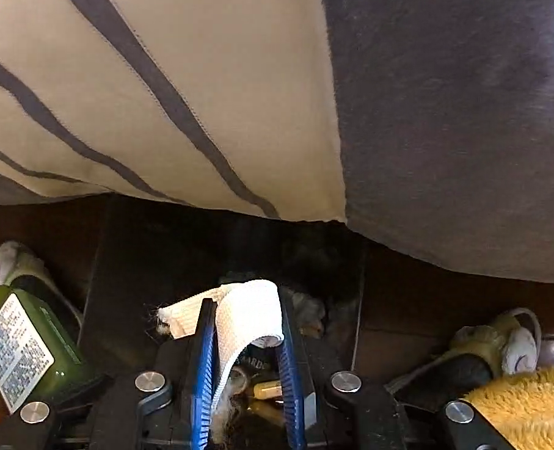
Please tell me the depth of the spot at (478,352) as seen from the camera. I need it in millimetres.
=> roughly 342 millimetres
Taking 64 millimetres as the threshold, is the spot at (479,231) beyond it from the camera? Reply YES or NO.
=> YES
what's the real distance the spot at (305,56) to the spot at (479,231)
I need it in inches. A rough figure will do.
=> roughly 4 inches
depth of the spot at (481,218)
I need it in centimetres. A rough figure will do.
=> roughly 12 centimetres
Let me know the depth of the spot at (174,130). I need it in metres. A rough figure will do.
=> roughly 0.11 metres
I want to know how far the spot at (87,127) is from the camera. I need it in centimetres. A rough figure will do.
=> roughly 11 centimetres
